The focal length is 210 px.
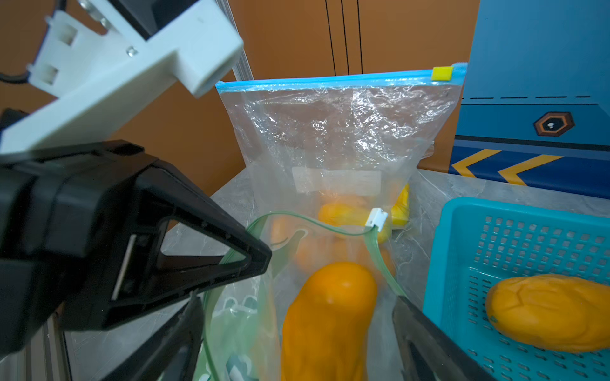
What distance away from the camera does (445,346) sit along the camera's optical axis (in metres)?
0.066

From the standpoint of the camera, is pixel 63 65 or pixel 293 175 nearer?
pixel 63 65

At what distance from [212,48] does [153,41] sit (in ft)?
0.067

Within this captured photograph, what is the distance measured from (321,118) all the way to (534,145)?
444 millimetres

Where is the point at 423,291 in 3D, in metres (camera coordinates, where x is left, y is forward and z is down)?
(-0.192, 0.327, 0.151)

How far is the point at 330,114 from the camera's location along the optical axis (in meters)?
0.235

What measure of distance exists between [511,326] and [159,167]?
14.37 inches

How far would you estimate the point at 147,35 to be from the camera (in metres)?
0.077

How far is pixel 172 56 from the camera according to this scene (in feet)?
0.271

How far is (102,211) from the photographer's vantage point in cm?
6.7

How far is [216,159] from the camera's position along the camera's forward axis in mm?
725

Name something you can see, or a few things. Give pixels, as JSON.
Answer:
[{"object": "clear bag", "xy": [329, 125]}]

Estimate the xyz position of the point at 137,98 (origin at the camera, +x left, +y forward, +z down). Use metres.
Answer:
(0.072, 0.095, -0.037)

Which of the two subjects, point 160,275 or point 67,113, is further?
point 160,275

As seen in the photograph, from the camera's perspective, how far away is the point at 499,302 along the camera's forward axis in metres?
0.248

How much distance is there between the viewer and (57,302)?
76 millimetres

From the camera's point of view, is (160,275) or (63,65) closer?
(63,65)

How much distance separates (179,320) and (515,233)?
390 millimetres
